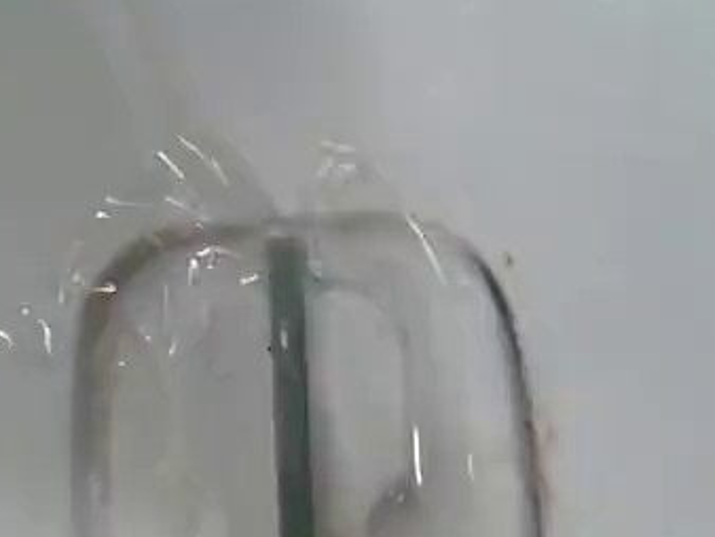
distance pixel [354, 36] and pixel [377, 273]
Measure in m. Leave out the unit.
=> 0.051
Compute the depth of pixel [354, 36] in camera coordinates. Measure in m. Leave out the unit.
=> 0.183
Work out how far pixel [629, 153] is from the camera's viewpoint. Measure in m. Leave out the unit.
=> 0.181
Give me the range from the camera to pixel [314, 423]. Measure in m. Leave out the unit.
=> 0.175
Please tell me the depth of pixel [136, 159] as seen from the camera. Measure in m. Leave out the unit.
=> 0.187
